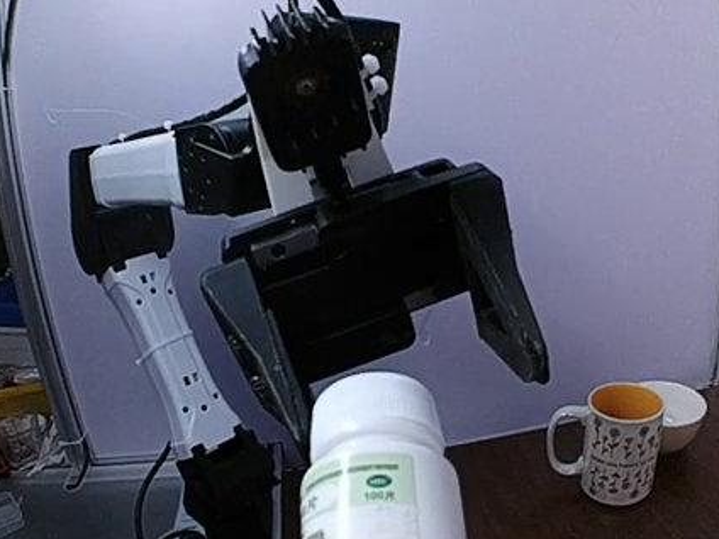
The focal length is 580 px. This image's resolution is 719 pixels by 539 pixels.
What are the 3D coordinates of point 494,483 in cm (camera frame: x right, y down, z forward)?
(16.1, 25.8, 64.7)

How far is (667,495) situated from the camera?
564mm

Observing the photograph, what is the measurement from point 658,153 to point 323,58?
0.723m

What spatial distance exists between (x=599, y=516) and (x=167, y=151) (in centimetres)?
56.4

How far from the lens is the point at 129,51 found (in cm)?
62.2

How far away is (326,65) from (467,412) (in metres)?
0.687

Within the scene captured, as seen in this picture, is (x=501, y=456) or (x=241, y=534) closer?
(x=241, y=534)

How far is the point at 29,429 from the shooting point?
2.570 ft

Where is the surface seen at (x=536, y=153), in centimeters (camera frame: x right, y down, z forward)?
(22.8, -15.1, 70.9)

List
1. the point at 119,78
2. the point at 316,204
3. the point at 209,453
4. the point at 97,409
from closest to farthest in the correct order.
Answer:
the point at 316,204, the point at 209,453, the point at 119,78, the point at 97,409

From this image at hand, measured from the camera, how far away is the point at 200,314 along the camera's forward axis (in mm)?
720

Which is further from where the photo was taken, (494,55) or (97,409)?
(97,409)

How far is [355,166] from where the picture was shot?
0.223 metres

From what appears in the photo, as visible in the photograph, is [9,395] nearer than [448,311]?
No

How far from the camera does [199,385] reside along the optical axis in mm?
521

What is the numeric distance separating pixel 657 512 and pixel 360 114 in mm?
582

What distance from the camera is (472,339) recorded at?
76.3 centimetres

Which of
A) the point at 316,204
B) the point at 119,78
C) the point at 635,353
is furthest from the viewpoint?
the point at 635,353

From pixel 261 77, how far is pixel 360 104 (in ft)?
0.113

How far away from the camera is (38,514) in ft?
2.044

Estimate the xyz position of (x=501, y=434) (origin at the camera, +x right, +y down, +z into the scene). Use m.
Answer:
(0.205, 0.240, 0.797)

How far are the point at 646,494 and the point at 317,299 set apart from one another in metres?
0.544

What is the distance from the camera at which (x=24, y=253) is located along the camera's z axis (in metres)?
0.651
